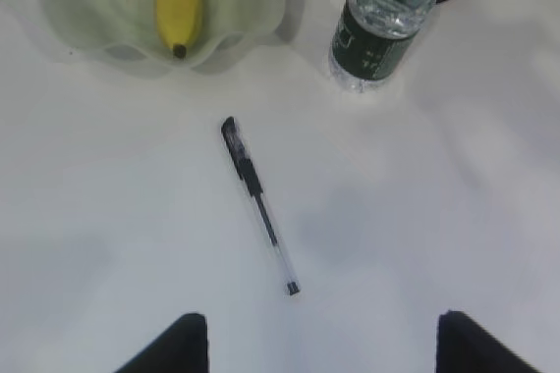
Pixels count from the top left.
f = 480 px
If this photo were rotated a full 360 degrees, would the pen @ x=243, y=164 end up to the left or right of the bottle @ x=376, y=29?
Answer: left
If you rotated this photo by 180 degrees, would the pen @ x=243, y=164 be the lower of the two, compared with the banana @ x=178, y=17?
Answer: no
In a selfie-style mirrored version of this photo, is the bottle @ x=376, y=29 on the right side?
Answer: no
